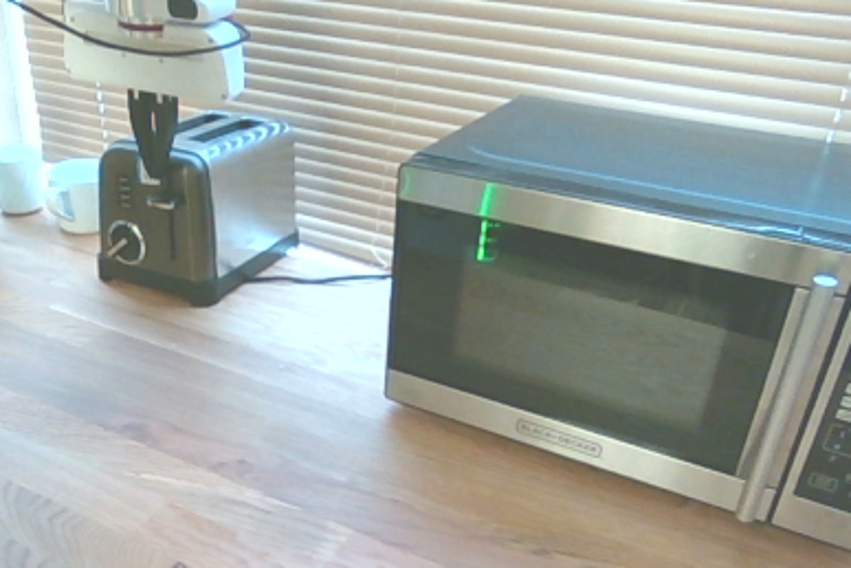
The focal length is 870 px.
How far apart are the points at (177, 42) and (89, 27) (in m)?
0.105
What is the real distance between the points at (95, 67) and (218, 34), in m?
0.159
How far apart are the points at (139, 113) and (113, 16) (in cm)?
9.9
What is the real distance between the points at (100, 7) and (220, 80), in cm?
14.8
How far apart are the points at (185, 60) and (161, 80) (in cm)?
3.8
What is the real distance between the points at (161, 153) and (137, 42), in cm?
11.5
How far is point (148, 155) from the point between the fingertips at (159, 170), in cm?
2.3
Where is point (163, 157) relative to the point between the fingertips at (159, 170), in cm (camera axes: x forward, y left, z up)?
-2.3, -0.9, 0.9
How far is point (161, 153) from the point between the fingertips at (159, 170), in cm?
2.9
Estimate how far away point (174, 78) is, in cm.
87.8
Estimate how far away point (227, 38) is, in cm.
83.9
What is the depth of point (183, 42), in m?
0.858
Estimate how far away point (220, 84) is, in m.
0.859
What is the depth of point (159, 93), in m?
0.903
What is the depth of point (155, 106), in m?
0.913
